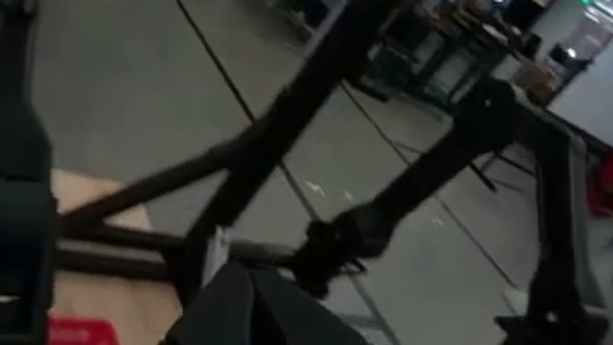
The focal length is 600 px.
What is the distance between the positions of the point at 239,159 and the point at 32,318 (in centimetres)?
41.8

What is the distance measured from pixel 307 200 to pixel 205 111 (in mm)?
782

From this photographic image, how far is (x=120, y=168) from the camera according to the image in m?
2.445

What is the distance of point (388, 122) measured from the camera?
211.13 inches

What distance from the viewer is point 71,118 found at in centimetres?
250.5

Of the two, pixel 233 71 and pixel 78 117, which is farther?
pixel 233 71

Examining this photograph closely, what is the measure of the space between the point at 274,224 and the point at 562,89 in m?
3.073

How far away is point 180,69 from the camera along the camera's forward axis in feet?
12.134

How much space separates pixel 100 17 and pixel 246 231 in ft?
5.943

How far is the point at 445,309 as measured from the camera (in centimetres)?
330.2

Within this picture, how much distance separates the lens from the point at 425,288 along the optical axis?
10.998ft

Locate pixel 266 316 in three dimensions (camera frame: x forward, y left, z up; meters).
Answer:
(0.084, 0.006, -0.020)

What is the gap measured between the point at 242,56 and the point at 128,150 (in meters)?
2.206

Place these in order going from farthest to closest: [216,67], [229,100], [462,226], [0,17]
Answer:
1. [462,226]
2. [216,67]
3. [229,100]
4. [0,17]

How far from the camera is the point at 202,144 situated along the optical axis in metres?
3.079

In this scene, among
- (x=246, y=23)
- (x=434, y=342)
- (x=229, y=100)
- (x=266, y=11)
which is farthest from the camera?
(x=266, y=11)

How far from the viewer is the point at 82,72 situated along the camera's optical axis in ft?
9.510

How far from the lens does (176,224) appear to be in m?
2.166

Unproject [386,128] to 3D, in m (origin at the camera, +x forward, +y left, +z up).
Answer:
(5.219, -0.642, 0.367)

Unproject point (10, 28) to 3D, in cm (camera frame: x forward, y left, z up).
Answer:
(27.0, 14.2, 7.0)

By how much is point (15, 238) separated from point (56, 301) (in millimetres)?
408

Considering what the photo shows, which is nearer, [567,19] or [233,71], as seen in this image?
[233,71]
